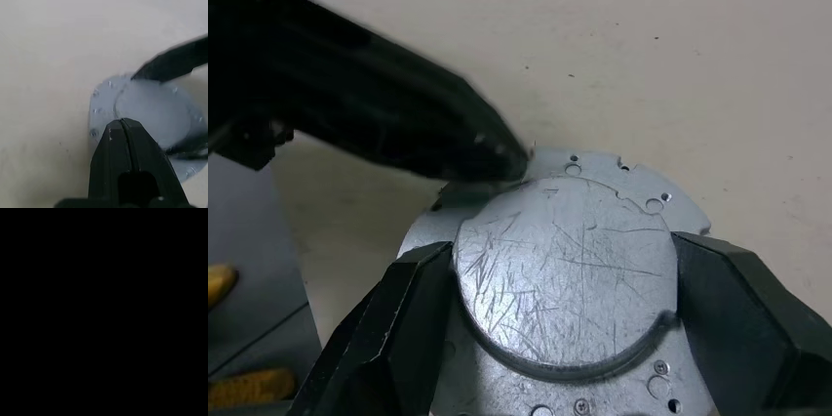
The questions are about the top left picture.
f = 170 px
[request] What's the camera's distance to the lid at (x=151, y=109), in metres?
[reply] 0.131 metres.
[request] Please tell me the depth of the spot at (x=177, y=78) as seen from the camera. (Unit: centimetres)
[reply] 15.3 centimetres.
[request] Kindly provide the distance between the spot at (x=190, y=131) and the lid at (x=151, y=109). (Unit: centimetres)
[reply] 3.1 centimetres.
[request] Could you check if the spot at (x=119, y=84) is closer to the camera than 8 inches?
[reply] Yes.
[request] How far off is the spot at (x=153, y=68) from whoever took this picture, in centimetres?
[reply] 14.5 centimetres.
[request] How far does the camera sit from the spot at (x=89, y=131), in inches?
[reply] 4.4 inches.
